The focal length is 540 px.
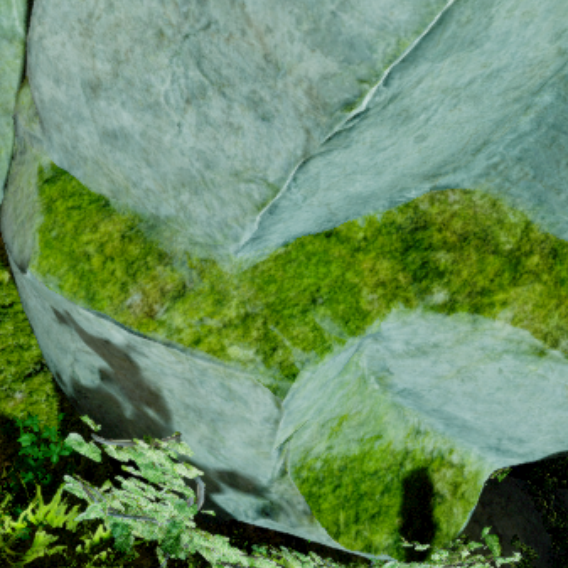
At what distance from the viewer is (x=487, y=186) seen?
11.1 feet

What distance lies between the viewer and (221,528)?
15.4ft

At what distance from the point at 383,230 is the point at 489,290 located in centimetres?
71

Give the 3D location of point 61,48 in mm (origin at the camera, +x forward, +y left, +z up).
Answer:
(3052, 1285, 1352)

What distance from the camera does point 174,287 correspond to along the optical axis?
127 inches

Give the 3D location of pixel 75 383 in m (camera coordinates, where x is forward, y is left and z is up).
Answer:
(4.25, 1.70, -0.81)

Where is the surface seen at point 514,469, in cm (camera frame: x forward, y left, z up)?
(623, -259, -210)

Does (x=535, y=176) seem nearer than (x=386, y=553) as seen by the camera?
Yes

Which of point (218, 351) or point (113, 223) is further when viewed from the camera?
point (113, 223)

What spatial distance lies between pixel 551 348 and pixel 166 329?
7.45ft

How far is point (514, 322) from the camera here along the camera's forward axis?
10.6ft

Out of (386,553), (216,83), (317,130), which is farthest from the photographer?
(386,553)

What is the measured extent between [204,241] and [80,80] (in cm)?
119

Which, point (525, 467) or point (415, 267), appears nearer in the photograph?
point (415, 267)

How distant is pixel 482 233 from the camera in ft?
10.8

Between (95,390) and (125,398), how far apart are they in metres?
0.32

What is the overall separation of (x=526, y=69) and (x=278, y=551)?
396 cm

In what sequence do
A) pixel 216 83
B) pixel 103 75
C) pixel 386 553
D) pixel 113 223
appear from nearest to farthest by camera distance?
pixel 216 83 → pixel 103 75 → pixel 113 223 → pixel 386 553

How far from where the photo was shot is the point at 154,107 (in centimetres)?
288

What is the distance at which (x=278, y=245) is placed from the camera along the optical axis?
10.5 ft

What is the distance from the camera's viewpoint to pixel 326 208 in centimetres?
305

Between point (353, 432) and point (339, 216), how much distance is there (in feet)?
5.07

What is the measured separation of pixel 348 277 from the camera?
126 inches
